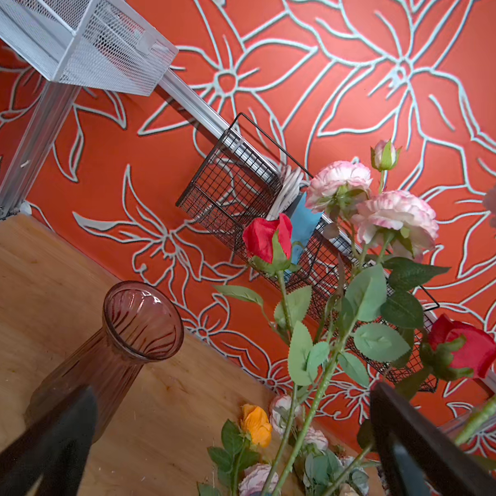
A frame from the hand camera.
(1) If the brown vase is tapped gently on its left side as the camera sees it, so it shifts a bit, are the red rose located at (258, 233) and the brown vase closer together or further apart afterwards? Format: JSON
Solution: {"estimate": "closer together"}
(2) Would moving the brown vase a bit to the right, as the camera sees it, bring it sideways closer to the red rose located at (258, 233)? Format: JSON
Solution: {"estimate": "yes"}
